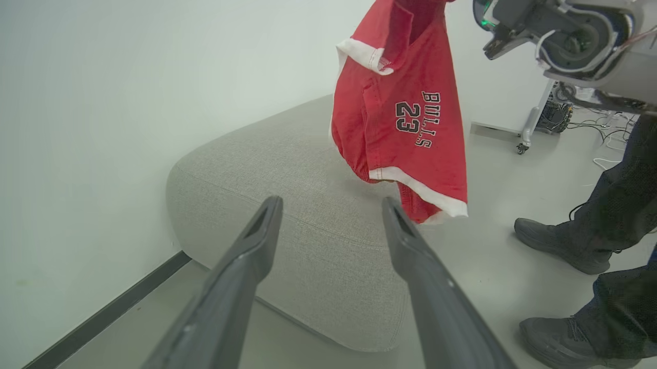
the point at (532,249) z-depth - 78.2 centimeters
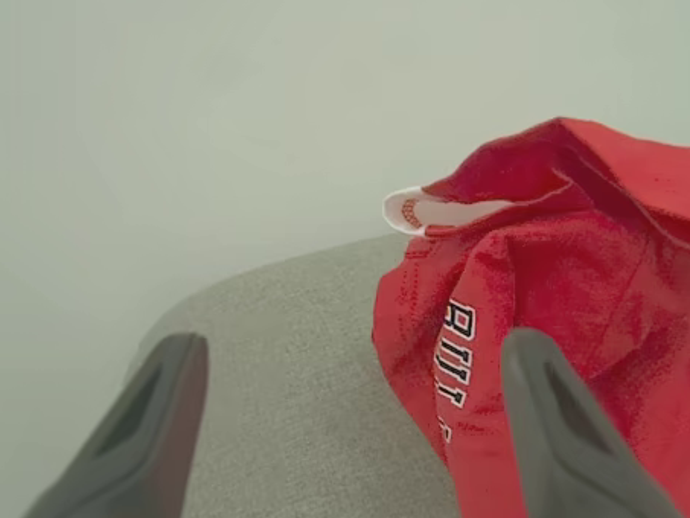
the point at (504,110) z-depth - 53.9 centimeters
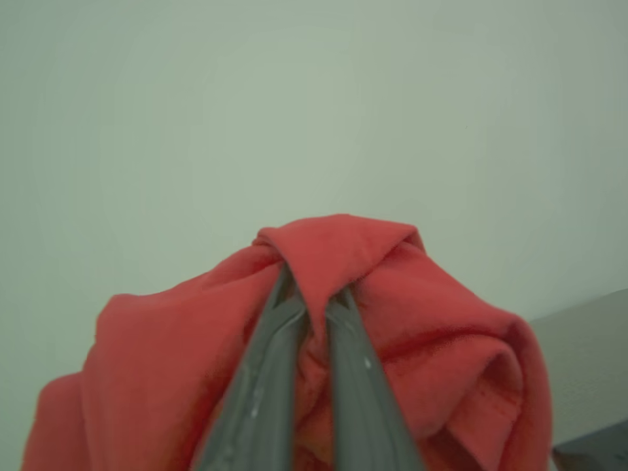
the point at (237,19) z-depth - 58.2 centimeters
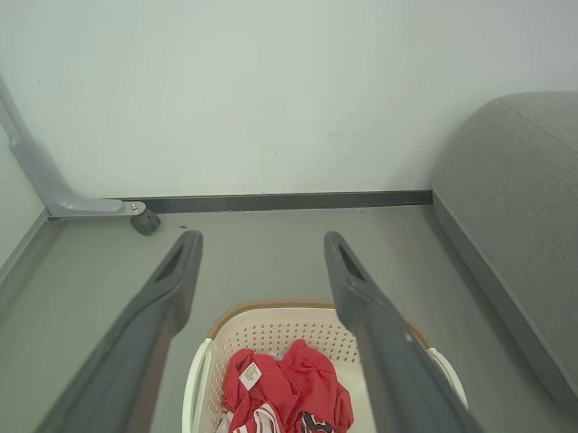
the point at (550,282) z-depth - 44.6 centimeters
